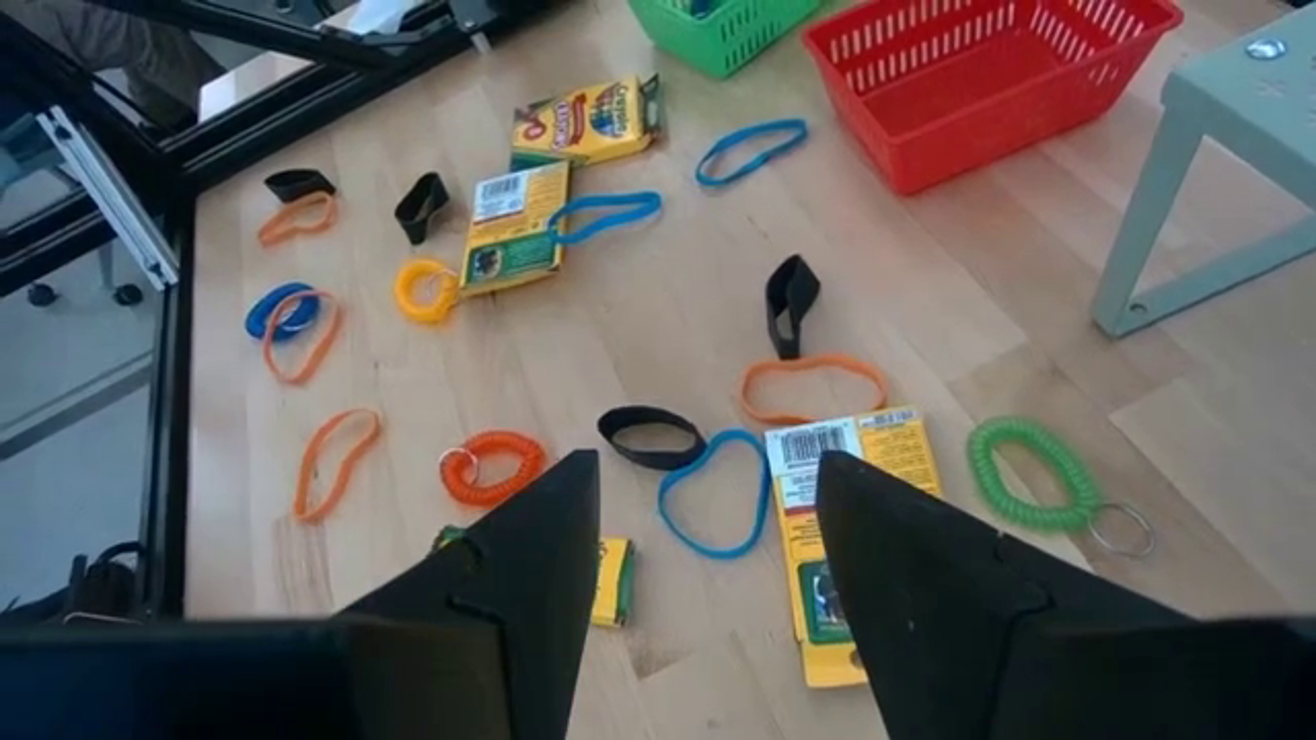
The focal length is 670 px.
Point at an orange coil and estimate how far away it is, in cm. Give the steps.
Pixel: (490, 442)
Edges: (450, 490), (534, 442)
Apparent size = √((534 - 450)² + (490 - 442)²) = 97 px
Real size ≈ 5.1 cm
Depth = focal length × real size / apparent size = 670 × 5.1 / 97 = 35.2 cm
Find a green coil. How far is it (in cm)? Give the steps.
Pixel: (1008, 430)
Edges: (996, 510), (1064, 442)
Apparent size = √((1064 - 996)² + (510 - 442)²) = 96 px
Real size ≈ 4.3 cm
Depth = focal length × real size / apparent size = 670 × 4.3 / 96 = 30.0 cm
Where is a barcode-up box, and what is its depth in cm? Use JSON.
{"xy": [879, 434], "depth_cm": 30.3}
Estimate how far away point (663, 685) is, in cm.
28.5
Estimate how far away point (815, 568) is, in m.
0.28
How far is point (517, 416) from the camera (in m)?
0.38
